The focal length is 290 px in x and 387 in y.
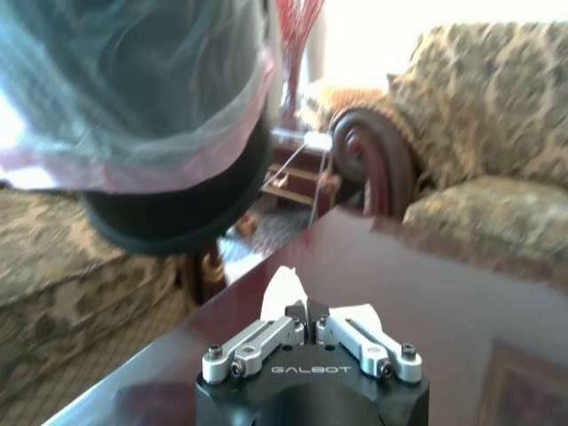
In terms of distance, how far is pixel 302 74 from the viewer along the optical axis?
2.163 m

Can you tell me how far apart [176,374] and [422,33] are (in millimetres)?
1653

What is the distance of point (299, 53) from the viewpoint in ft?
6.511

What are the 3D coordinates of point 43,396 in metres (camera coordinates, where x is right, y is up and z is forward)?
(-0.482, -0.266, 0.565)

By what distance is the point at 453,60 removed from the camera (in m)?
1.370

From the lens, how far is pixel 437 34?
4.642 feet

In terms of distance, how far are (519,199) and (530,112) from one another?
44.4 cm

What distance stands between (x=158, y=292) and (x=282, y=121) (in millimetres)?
1490

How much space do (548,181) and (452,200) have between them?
0.585 metres

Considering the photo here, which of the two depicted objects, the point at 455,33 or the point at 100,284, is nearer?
the point at 100,284

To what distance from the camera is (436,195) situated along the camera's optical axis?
1024mm

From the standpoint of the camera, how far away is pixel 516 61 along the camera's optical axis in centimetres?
124.6

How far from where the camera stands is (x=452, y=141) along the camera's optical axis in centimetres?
109.5

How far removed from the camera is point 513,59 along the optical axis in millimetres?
1253

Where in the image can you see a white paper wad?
(288, 297)

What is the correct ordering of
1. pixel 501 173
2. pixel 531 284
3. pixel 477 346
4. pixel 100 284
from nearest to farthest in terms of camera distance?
pixel 477 346, pixel 531 284, pixel 100 284, pixel 501 173

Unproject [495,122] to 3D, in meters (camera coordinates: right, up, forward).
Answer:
(0.936, 0.319, 1.288)

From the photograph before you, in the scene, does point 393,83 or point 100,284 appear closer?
point 100,284
